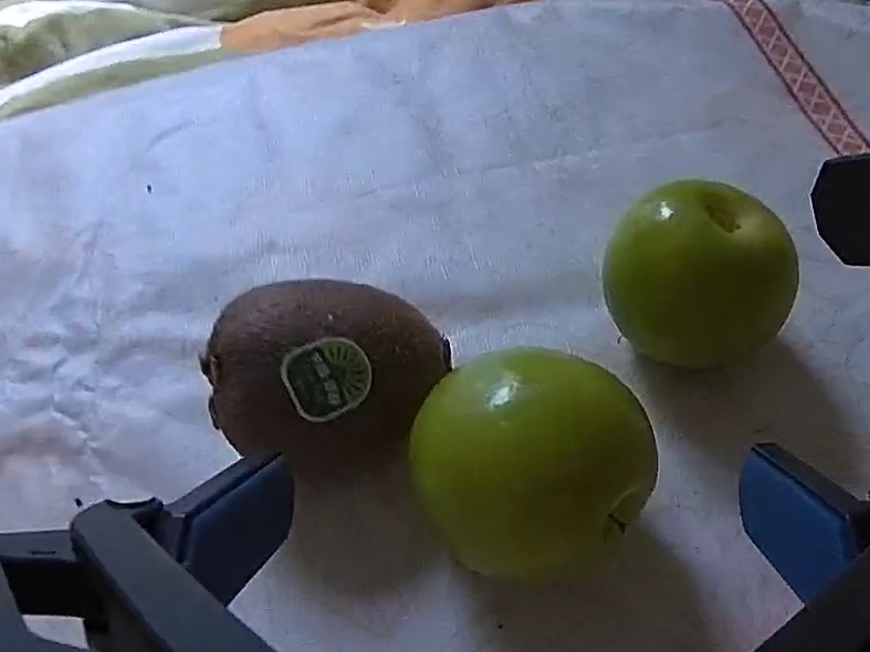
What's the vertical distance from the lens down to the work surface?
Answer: approx. 194 mm
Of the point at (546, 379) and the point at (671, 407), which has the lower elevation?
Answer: the point at (671, 407)
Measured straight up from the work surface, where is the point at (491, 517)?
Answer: approx. 36 mm
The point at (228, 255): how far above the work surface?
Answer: approx. 0 mm
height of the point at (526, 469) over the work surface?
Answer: approx. 43 mm
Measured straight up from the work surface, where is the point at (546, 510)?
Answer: approx. 37 mm
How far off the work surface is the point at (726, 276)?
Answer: approx. 39 mm
